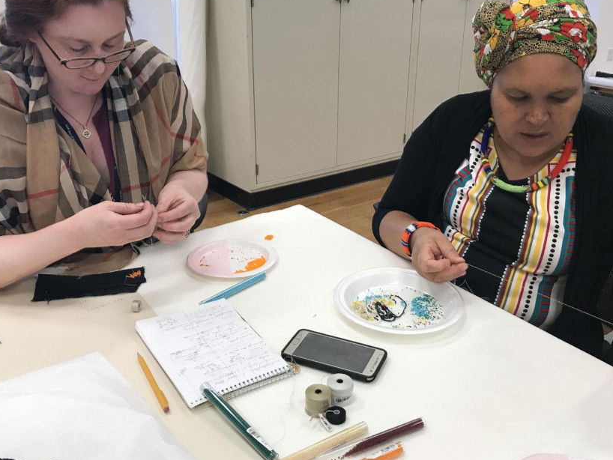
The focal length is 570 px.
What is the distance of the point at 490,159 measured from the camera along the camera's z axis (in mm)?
1275

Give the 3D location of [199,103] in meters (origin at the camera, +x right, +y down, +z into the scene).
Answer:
(-0.60, -0.71, 3.18)

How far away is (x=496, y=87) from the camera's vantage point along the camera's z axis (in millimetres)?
1143

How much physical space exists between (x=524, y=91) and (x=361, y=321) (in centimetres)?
55

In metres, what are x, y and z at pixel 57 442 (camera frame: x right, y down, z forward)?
(-0.31, 0.27, 0.74)

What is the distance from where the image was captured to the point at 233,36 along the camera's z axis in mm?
3005

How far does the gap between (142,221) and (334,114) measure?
2.49 metres

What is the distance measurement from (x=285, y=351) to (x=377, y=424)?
20 centimetres

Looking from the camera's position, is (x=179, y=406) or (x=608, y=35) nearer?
(x=179, y=406)

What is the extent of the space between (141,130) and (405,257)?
27.1 inches

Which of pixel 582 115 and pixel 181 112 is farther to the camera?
pixel 181 112

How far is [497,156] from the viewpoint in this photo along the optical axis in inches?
50.1

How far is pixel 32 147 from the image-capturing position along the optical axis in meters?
1.15

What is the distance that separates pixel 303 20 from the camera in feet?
10.1

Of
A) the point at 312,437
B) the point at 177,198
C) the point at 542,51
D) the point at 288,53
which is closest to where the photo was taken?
the point at 312,437

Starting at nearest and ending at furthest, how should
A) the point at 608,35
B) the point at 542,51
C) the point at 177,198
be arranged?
1. the point at 542,51
2. the point at 177,198
3. the point at 608,35

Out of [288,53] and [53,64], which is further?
[288,53]

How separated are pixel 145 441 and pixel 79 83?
78cm

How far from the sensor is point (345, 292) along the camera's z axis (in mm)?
1090

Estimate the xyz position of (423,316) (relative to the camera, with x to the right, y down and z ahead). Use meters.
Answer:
(0.22, 0.16, 1.05)

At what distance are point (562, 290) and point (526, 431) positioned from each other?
0.55m

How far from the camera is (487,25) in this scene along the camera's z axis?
1112 millimetres

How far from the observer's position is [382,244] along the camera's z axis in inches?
54.0
